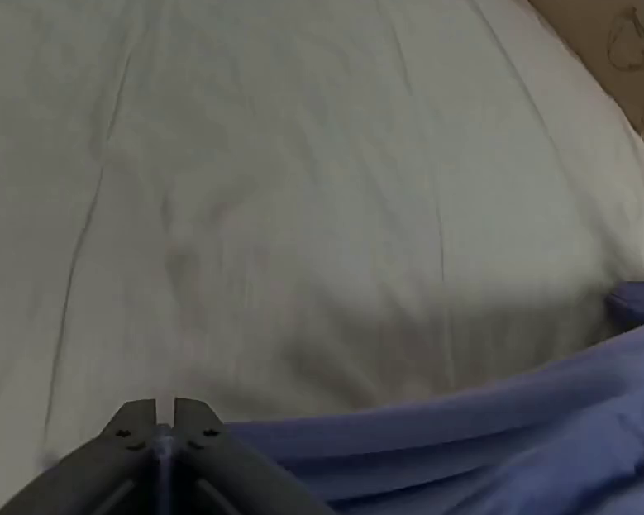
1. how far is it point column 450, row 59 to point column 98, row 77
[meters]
That's roughly 0.435 m.
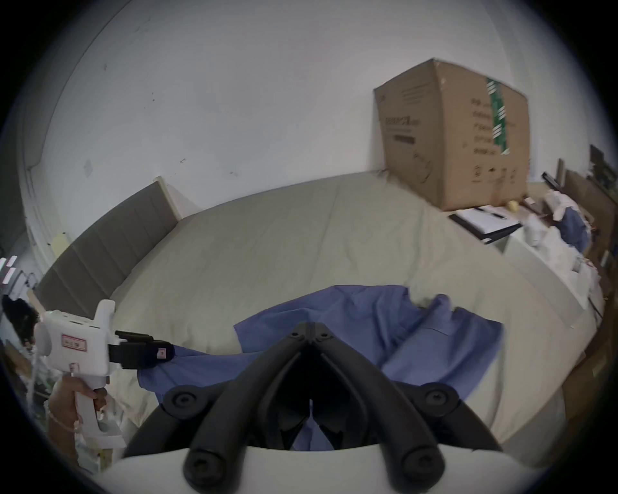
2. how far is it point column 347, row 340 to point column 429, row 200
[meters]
That's roughly 0.578 m.
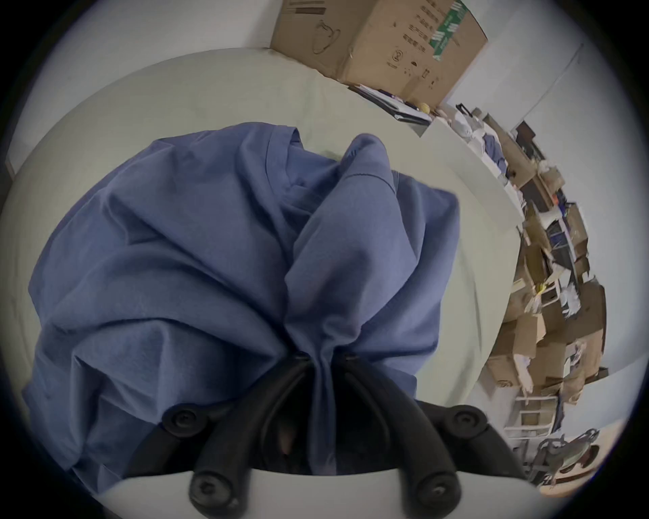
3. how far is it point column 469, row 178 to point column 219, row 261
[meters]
That's roughly 0.436 m.
